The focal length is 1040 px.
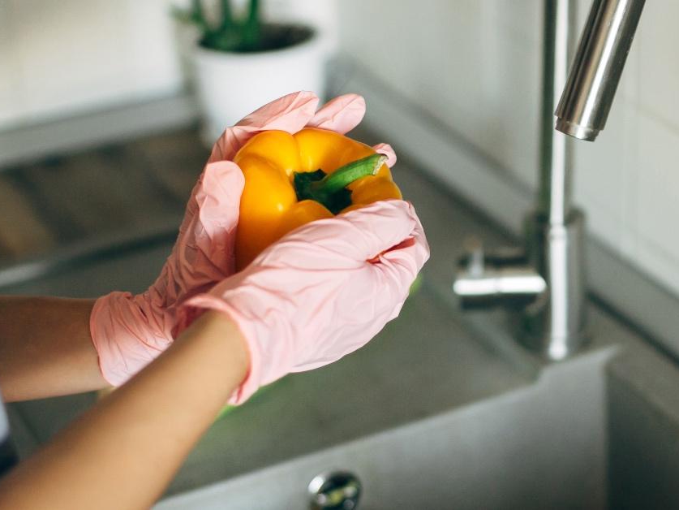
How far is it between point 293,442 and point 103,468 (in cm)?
38

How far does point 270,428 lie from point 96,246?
1.23 ft

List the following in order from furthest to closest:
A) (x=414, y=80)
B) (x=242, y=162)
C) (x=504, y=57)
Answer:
(x=414, y=80) → (x=504, y=57) → (x=242, y=162)

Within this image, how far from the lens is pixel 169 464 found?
562 millimetres

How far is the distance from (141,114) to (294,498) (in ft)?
2.41

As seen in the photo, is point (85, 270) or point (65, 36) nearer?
point (85, 270)

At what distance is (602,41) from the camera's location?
0.66m

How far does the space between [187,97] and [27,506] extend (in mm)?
1032

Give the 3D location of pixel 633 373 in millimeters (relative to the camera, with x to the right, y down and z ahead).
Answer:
(263, 107, 925)

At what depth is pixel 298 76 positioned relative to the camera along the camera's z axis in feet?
4.26

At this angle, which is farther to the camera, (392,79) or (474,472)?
(392,79)

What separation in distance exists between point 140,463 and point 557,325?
0.51 meters

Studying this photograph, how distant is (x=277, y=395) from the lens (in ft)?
3.23

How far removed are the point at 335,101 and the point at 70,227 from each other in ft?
1.88

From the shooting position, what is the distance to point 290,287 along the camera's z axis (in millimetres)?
625

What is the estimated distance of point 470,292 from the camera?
95 centimetres

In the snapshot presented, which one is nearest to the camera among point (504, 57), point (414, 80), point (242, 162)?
point (242, 162)

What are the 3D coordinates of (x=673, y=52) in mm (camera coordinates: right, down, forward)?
(292, -177, 901)

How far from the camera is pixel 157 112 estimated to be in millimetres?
1467

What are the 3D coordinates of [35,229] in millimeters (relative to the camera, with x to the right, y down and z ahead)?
(-359, -30, 1252)

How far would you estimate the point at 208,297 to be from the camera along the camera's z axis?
597 mm

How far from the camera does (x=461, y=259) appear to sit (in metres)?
0.96

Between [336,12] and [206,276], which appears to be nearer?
[206,276]
